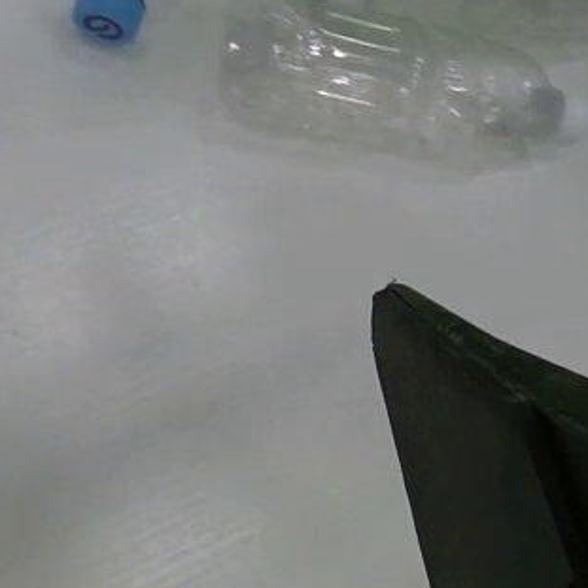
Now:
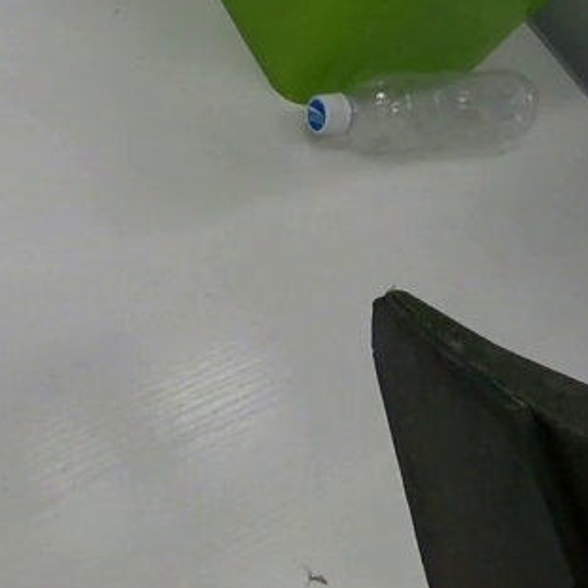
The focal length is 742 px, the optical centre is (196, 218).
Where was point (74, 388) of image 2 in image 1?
out of view
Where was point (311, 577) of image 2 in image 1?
out of view
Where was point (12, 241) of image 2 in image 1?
out of view
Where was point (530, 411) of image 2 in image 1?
on the gripper
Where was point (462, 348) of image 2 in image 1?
on the gripper
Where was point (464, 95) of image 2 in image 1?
out of view
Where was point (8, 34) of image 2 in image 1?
out of view
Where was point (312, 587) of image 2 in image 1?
out of view
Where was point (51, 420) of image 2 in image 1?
out of view
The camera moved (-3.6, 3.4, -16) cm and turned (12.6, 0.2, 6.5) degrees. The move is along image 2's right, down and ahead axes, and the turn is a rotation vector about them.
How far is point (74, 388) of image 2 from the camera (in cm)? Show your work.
Match in image 1: out of view, so can't triangulate
Depth ~ 43.0 cm
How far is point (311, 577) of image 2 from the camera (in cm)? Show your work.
Match in image 1: out of view, so can't triangulate
Depth ~ 42.0 cm
